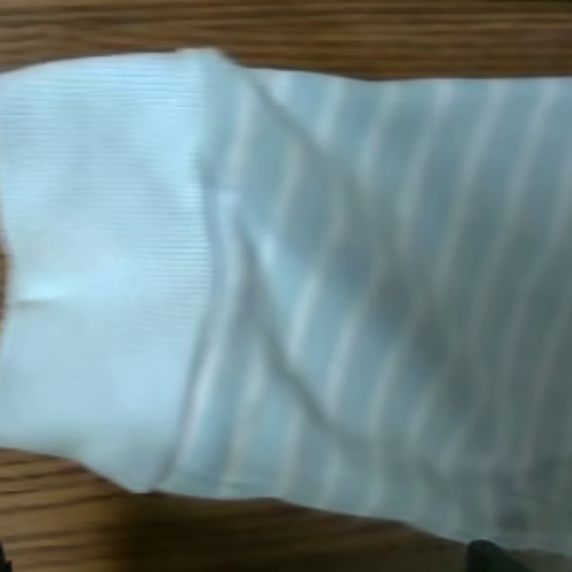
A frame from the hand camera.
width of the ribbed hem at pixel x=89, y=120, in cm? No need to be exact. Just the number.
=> 3
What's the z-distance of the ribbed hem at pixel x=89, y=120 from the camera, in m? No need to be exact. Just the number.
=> 0.10
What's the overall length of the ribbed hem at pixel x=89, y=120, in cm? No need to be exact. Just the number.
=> 7
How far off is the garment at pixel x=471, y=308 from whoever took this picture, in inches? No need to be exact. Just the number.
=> 5
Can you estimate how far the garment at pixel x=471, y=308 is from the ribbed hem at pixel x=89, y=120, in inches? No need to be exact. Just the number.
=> 3
